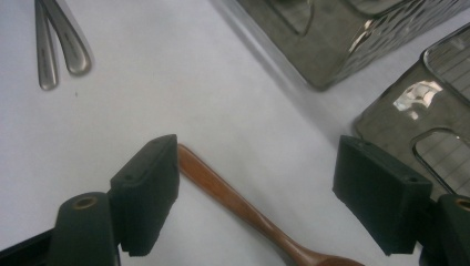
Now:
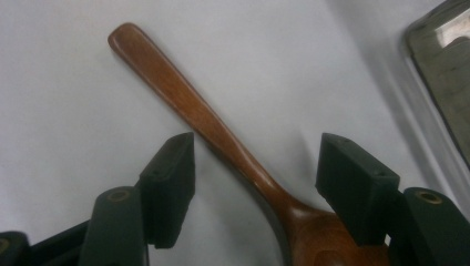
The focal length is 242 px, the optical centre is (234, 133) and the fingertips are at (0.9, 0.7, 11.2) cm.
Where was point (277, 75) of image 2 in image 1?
[277, 163]
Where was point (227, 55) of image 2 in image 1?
[242, 155]
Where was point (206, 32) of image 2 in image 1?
[226, 142]
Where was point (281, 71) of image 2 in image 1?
[278, 160]
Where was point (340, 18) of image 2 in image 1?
[310, 120]
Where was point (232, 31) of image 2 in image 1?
[242, 139]
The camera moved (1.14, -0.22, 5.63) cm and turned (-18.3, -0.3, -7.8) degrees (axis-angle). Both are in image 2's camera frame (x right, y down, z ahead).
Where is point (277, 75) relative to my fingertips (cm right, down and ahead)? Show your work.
Match in image 1: (277, 163)
Lens distortion: small
With the camera's turn undone = (277, 163) rotated by (18.3, 0.3, 7.8) degrees = (279, 91)
Disparity in y = 91 - 75 = 16 px
Pixels from centre = 91 - 133 = -42 px
Depth = (focal length × move down - pixels from centre × move ahead) / disparity = (242 × (-0.22) - (-42) × 5.63) / 16 = (-53.24 - (-236.46)) / 16 = 183.22 / 16 = 11.5 cm
Right of the camera = (x - centre x) × depth / focal length = (277 - 234) × 11.5 / 242 = 2.0 cm
Down from the camera = (y - centre y) × depth / focal length = (75 - 133) × 11.5 / 242 = -2.8 cm
Offset = (right, down, depth) - fingertips = (2.0, -2.8, 11.5) - (0.9, 0.7, 11.2) = (1.1, -3.5, 0.3) cm
Is that point where the fingertips would close? no
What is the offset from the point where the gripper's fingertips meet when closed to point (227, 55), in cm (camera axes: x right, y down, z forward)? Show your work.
Match in image 1: (242, 155)
Lens distortion: small
With the camera's turn undone = (242, 155) rotated by (18.3, 0.3, 7.8) degrees = (246, 78)
Disparity in y = 78 - 55 = 23 px
Pixels from centre = 78 - 133 = -55 px
Depth = (focal length × move down - pixels from centre × move ahead) / disparity = (242 × (-0.22) - (-55) × 5.63) / 23 = (-53.24 - (-309.65)) / 23 = 256.41 / 23 = 11.1 cm
Right of the camera = (x - centre x) × depth / focal length = (227 - 234) × 11.1 / 242 = -0.3 cm
Down from the camera = (y - centre y) × depth / focal length = (55 - 133) × 11.1 / 242 = -3.6 cm
Offset = (right, down, depth) - fingertips = (-0.3, -3.6, 11.1) - (0.9, 0.7, 11.2) = (-1.2, -4.3, -0.1) cm
Is that point where the fingertips would close? no
